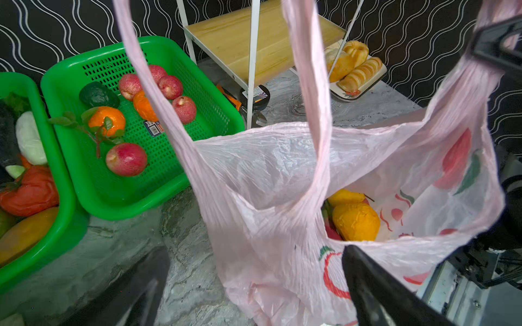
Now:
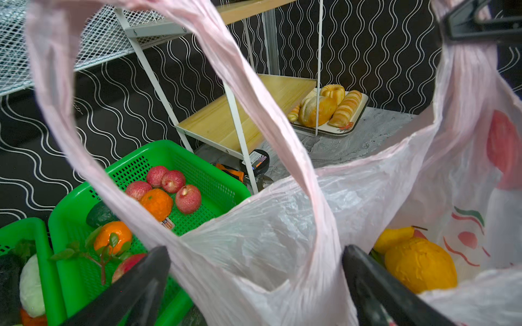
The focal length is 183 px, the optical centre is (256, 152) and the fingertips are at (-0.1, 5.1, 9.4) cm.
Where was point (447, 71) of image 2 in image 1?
[453, 80]
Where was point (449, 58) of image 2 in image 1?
[460, 70]
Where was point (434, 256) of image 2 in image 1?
[370, 217]
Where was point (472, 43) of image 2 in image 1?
[485, 65]
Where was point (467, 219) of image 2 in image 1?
[404, 200]
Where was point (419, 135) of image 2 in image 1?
[406, 126]
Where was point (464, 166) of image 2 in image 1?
[425, 163]
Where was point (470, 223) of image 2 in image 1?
[404, 204]
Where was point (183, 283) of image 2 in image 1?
[191, 180]
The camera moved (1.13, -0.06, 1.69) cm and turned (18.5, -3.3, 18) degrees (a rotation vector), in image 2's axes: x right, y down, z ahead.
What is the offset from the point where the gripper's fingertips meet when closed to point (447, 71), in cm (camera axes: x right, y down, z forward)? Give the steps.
Same point in image 1: (453, 80)
Lens distortion: small, but non-square pixels can throw off triangulation
Depth ≈ 12.5 cm
Right of the camera ≈ 13.2 cm
Down from the camera ≈ -5.2 cm
From the fingertips = (right, down, depth) - fingertips = (13.2, -5.2, 12.5) - (-0.1, 5.1, 9.4) = (13.3, -10.3, 3.1) cm
Would closing now pinch that exact spot? no
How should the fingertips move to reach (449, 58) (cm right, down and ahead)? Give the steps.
Same point in image 1: (460, 70)
Lens distortion: small, but non-square pixels can throw off triangulation
Depth ≈ 12.2 cm
Right of the camera ≈ 13.0 cm
Down from the camera ≈ -5.8 cm
From the fingertips = (right, down, depth) - fingertips = (13.0, -5.8, 12.2) - (-0.1, 5.1, 9.4) = (13.1, -10.9, 2.8) cm
Would closing now pinch that exact spot? no
